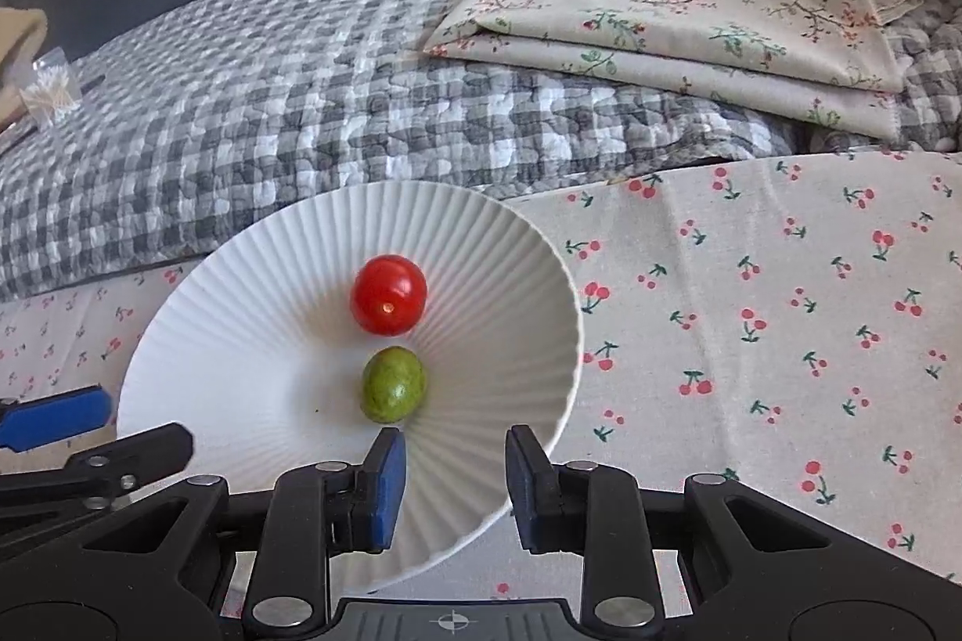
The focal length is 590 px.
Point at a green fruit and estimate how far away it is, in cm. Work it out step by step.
Position in the image: (395, 383)
Endpoints: (362, 382), (425, 388)
Span in the image = √((425 - 362)² + (388 - 382)²) = 63 px
Real span ≈ 2.7 cm
Depth = focal length × real span / span in the image = 590 × 2.7 / 63 = 25.3 cm
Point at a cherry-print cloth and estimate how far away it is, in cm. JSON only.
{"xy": [855, 337], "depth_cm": 21.7}
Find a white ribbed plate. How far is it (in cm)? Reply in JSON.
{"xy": [256, 354], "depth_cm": 28.4}
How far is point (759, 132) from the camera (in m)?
0.290
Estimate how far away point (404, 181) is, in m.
0.305
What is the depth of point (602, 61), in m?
0.317
